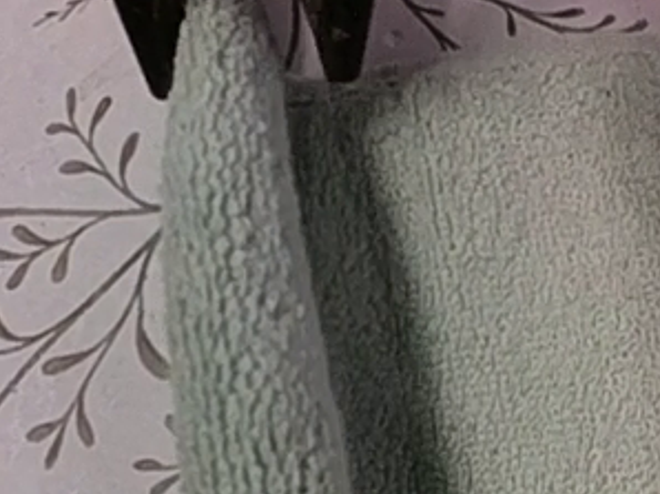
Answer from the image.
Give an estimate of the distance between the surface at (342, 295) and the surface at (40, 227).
5.9 cm

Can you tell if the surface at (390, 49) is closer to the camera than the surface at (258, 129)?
No

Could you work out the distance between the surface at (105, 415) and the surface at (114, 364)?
0.9 cm

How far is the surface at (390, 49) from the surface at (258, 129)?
4.7 cm

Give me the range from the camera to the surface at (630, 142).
12.6 cm

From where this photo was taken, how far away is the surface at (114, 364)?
12.4 cm

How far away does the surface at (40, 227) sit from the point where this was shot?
13.4 cm

